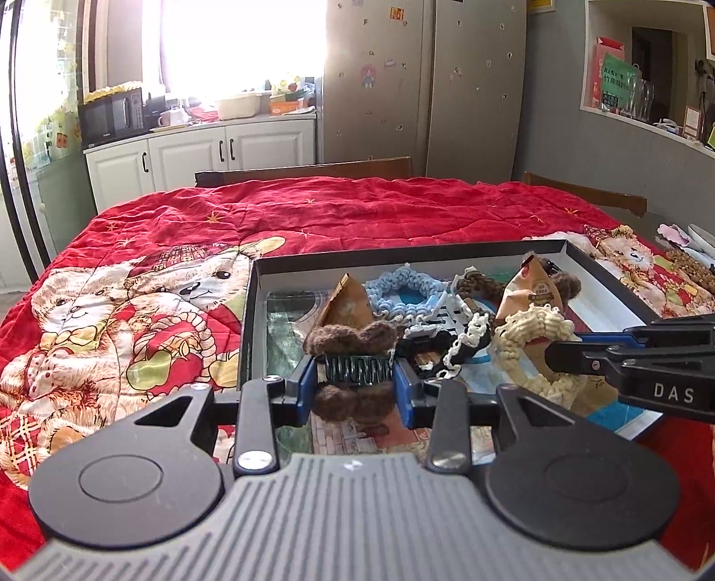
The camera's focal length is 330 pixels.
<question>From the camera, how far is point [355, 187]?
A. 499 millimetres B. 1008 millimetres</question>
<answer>A</answer>
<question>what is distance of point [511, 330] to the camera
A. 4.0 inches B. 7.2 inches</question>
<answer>B</answer>
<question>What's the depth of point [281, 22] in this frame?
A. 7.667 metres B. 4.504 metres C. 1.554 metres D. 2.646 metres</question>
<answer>C</answer>
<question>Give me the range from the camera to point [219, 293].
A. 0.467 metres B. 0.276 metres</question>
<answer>B</answer>
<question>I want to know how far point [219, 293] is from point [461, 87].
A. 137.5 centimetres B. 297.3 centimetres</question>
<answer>A</answer>
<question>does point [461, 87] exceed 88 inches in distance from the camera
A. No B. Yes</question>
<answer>A</answer>
